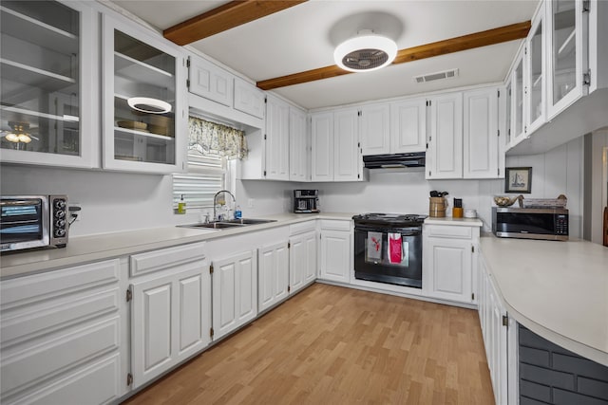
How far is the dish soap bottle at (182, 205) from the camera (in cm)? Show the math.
Edge pixels: (181, 194), (181, 214)
Real span ≈ 18.2 cm
Span in pixels = 214 - 194 = 20 px
Focal length ≈ 300 px
Distance = focal length · real span / span in pixels = 300 · 18.2 / 20 = 273.0 cm
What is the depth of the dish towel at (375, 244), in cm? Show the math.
Edge pixels: (374, 232), (373, 261)
Real span ≈ 32.8 cm
Span in pixels = √((374 - 373)² + (261 - 232)²) = 29 px
Distance = focal length · real span / span in pixels = 300 · 32.8 / 29 = 339.3 cm
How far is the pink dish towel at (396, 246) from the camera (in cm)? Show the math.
Edge pixels: (395, 233), (395, 264)
Real span ≈ 33.9 cm
Span in pixels = 264 - 233 = 31 px
Distance = focal length · real span / span in pixels = 300 · 33.9 / 31 = 328.1 cm
